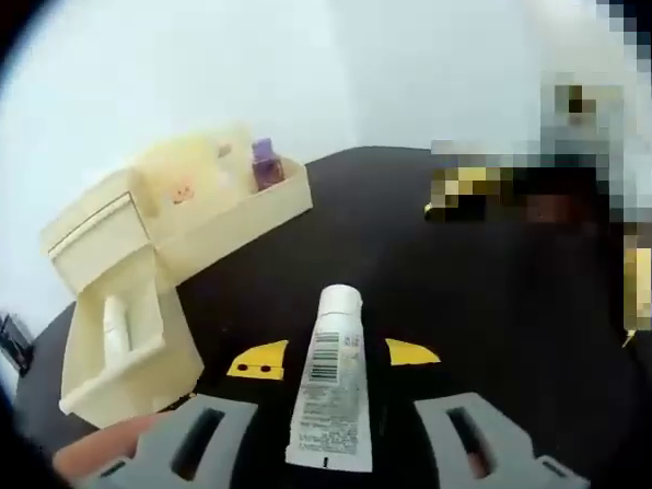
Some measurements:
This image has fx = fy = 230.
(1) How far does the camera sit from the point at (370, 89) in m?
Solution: ~0.533 m
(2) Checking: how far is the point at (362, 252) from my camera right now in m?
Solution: ~0.225 m
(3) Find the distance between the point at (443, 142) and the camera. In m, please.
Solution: ~0.485 m
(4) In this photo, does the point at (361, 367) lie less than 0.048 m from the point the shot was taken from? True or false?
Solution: false
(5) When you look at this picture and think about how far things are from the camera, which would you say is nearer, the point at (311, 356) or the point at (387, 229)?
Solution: the point at (311, 356)
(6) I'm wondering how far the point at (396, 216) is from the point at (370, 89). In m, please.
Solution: ~0.478 m
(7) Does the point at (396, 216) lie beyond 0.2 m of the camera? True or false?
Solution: true
